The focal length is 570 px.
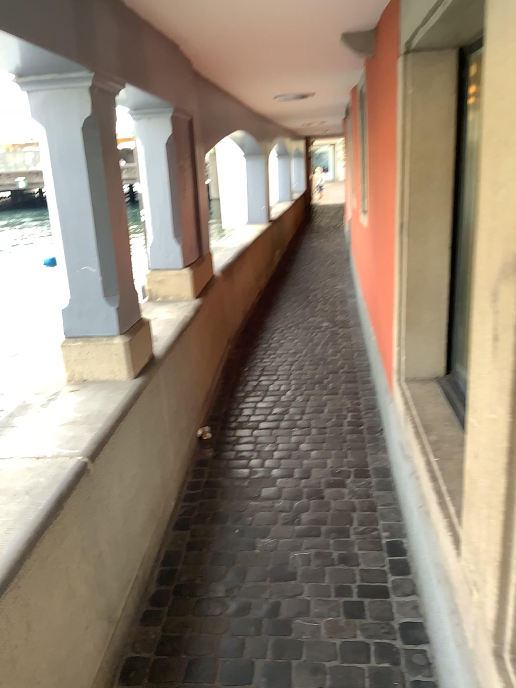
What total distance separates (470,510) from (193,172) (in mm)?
2948

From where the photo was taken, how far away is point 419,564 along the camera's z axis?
1921 mm

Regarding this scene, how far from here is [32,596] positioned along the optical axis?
1.30 metres

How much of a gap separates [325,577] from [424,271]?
131 cm

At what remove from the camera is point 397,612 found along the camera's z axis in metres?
1.93

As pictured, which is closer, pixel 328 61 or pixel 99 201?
pixel 99 201

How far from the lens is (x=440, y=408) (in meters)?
2.25

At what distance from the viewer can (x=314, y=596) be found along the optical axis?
6.67 ft

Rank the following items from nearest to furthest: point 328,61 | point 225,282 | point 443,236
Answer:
1. point 443,236
2. point 328,61
3. point 225,282

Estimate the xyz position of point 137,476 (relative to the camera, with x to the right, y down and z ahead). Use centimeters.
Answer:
(-45, 52, 212)

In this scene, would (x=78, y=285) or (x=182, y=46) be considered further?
(x=182, y=46)

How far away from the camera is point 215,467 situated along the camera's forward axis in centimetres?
295

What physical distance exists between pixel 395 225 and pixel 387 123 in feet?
1.80

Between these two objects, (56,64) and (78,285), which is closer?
(56,64)

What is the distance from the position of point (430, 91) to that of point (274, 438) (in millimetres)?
1907

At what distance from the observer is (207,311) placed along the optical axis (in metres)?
3.75

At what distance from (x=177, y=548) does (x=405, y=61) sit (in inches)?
86.0

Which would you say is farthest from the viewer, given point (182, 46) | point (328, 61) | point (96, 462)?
point (328, 61)

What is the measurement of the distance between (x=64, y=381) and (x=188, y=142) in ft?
6.49

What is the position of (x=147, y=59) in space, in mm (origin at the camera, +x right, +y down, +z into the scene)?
(-508, -1292, 2664)

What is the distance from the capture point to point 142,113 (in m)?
3.21

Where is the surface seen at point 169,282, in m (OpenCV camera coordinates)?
(-0.54, -0.33, 3.50)

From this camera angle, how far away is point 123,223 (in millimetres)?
2301
